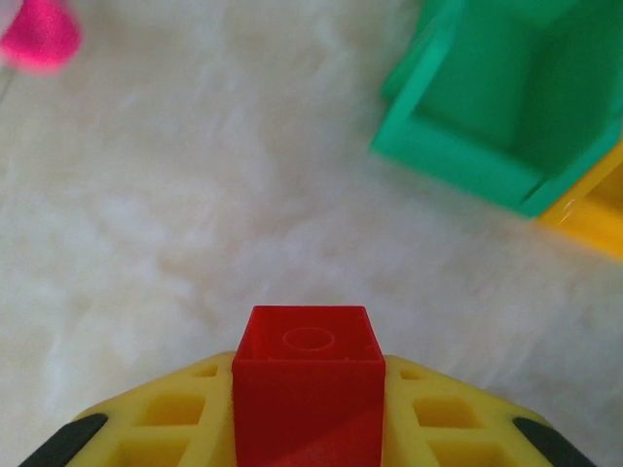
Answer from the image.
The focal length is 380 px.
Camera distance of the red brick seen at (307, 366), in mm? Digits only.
72
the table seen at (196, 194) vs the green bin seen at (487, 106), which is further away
green bin
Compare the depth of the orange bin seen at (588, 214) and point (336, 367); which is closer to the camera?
point (336, 367)
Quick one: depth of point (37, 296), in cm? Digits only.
20.8
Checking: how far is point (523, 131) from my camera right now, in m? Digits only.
0.274
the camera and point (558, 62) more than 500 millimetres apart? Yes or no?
no
